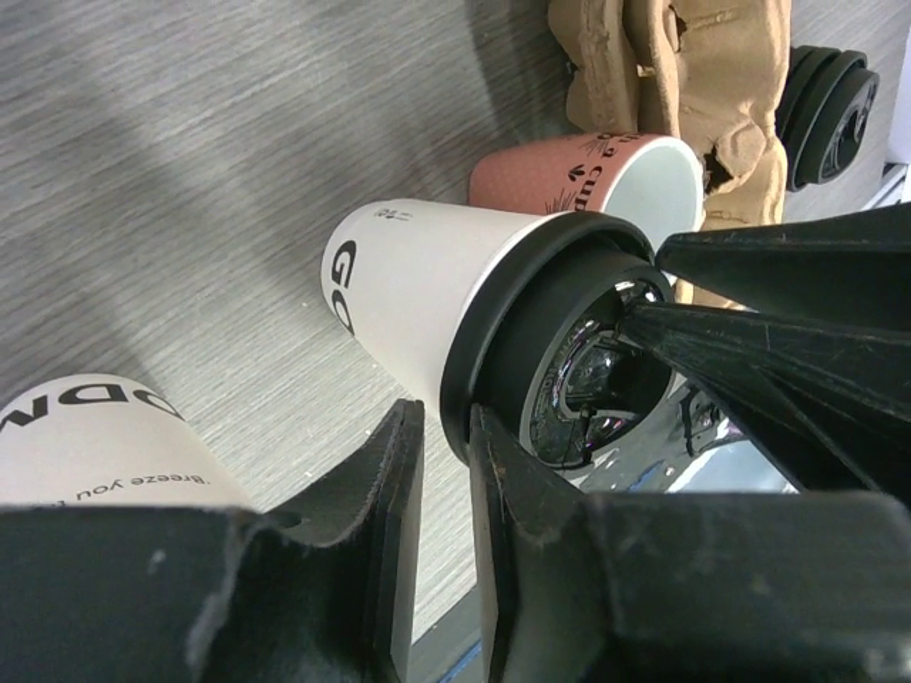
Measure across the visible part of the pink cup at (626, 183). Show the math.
True size ≈ 9.3 cm
Edge pixels: (493, 153), (702, 200)
Size in pixels = sqrt((702 - 493)^2 + (200 - 153)^2) = 214 px
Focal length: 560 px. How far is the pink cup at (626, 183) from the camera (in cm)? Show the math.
Depth = focal length * true size / size in pixels = 560 * 9.3 / 214 = 24.3 cm
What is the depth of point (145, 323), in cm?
20.0
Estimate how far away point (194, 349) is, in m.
0.213
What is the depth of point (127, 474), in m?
0.131
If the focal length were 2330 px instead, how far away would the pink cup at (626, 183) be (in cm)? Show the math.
Depth = focal length * true size / size in pixels = 2330 * 9.3 / 214 = 101.3 cm
